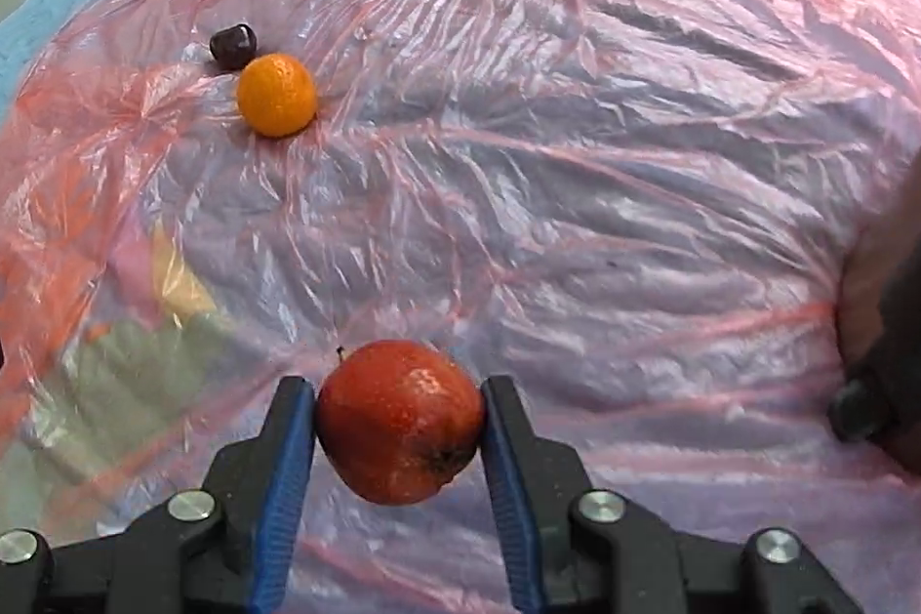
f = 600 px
How wide does the red apple seen at [398, 416] measure, in centimeters? Return JSON. Answer: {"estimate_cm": 3.1}
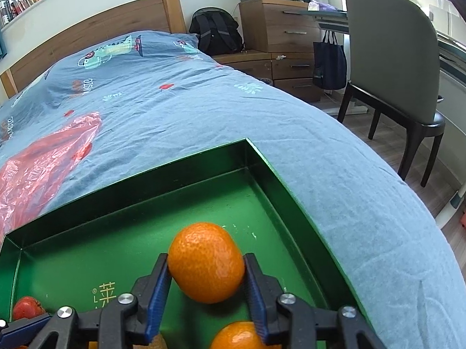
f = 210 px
How wide does the orange fruit seen at [205, 264] measure, in centimeters? Return JSON. Answer: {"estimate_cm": 3.6}
